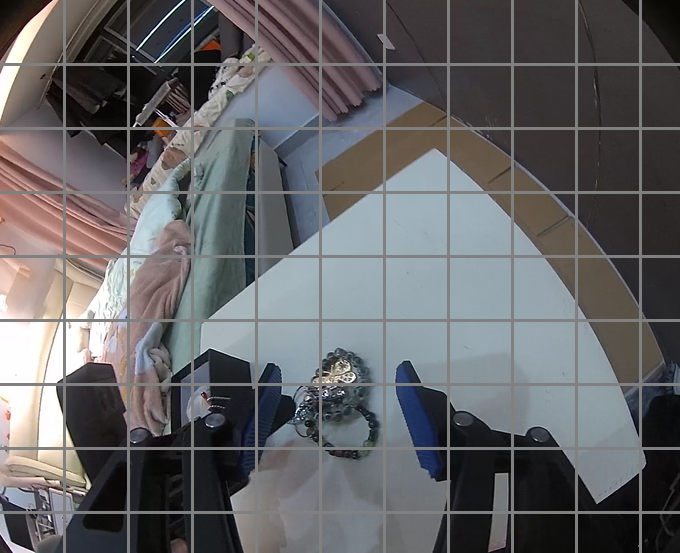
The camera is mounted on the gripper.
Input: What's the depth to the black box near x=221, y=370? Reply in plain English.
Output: The depth of the black box near x=221, y=370 is 26.7cm.
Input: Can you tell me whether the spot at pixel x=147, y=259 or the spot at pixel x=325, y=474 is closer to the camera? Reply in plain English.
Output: Looking at the spot at pixel x=147, y=259 and the spot at pixel x=325, y=474, what sits nearer the lens is the spot at pixel x=325, y=474.
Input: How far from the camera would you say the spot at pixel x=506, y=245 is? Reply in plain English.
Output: The spot at pixel x=506, y=245 lies at roughly 19.2cm from the camera.
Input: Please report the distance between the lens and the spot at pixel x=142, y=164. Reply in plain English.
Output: In camera coordinates, the spot at pixel x=142, y=164 has a depth of 186.2cm.
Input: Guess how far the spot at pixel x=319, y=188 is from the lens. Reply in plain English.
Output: By my estimate, the spot at pixel x=319, y=188 is 126.5cm from the camera.
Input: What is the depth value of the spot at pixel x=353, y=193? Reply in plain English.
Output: The spot at pixel x=353, y=193 has a depth from the camera of 109.5cm.
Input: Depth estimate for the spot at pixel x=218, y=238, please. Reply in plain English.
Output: From the viewpoint of this photo, the spot at pixel x=218, y=238 is 63.0cm away.
